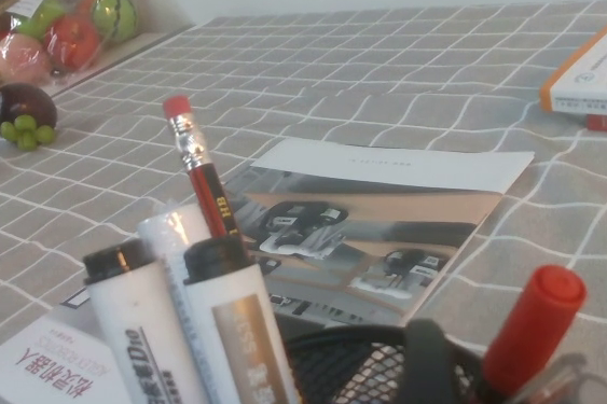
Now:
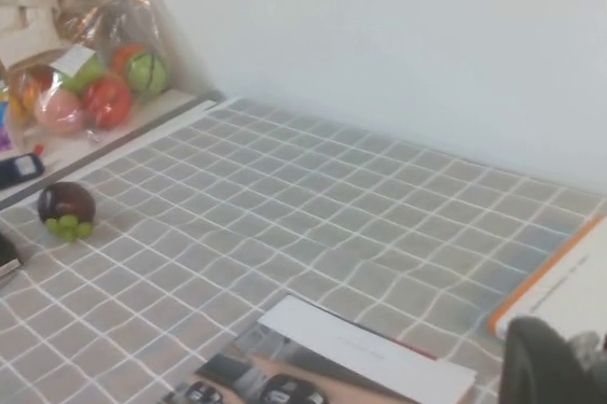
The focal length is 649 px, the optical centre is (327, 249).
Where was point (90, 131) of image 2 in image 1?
[55, 72]
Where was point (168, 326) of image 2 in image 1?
[144, 192]
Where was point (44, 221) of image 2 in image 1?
out of view
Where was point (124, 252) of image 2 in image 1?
[92, 147]
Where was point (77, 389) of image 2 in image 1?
[34, 261]
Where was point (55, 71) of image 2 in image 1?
[12, 15]
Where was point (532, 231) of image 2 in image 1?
[569, 37]
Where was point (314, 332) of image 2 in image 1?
[320, 162]
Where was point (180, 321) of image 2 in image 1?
[158, 185]
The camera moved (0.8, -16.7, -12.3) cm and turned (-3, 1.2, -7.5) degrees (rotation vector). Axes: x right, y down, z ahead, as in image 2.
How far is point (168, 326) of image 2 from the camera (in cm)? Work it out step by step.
Match in image 1: (144, 192)
Lens distortion: small
With the camera's turn undone = (144, 192) rotated by (3, -1.2, 7.5) degrees = (139, 133)
Disparity in y = 133 − 326 = -193 px
Pixels from centre = 133 − 249 = -116 px
Depth = (focal length × move down − pixels from centre × move ahead) ÷ disparity = (649 × (-16.7) − (-116) × (-12.3)) ÷ (-193) = (-10838.3 − 1426.8) ÷ (-193) = -12265.1 ÷ (-193) = 63.5 cm
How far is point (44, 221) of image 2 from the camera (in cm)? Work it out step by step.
Match in image 1: out of view, so can't triangulate
Estimated depth ≈ 77.1 cm
